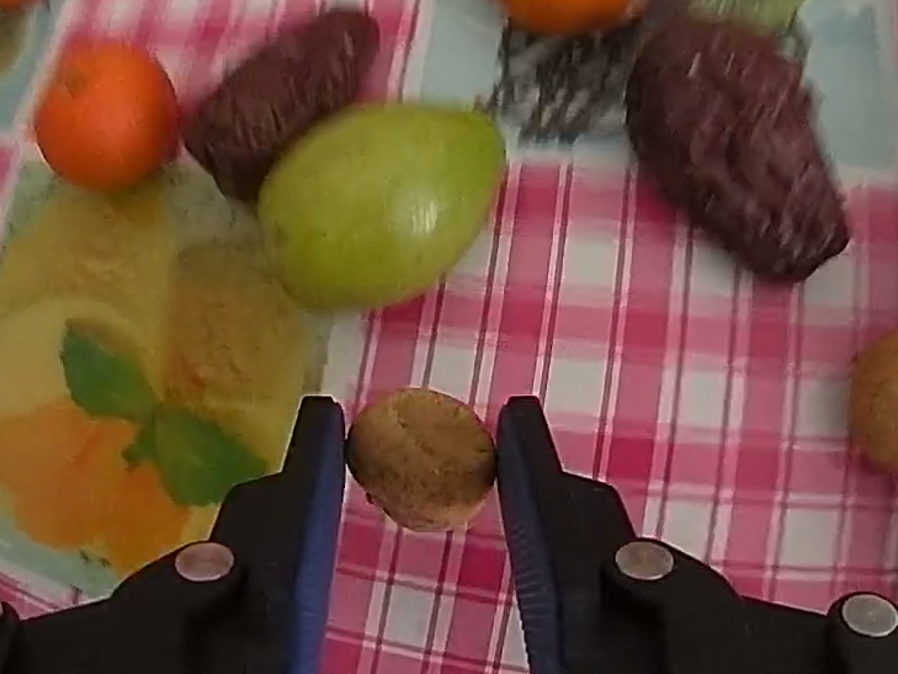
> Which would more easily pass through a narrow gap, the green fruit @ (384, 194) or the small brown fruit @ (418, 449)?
the small brown fruit
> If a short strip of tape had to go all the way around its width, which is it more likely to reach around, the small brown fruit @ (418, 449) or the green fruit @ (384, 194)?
the small brown fruit
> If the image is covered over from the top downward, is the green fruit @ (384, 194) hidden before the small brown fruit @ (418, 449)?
yes
